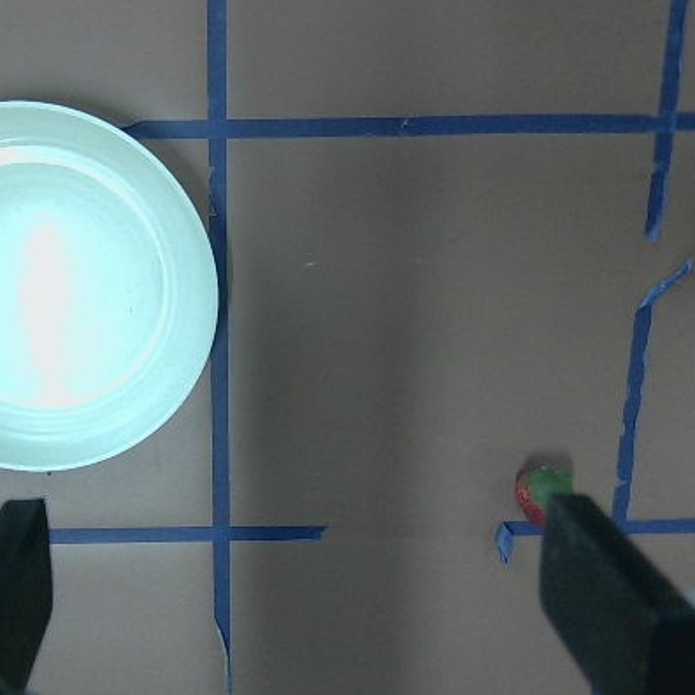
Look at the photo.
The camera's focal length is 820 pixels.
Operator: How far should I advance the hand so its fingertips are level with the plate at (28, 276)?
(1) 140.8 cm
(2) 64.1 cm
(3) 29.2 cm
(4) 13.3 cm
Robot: 3
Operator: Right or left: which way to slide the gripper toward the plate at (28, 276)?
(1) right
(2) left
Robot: 2
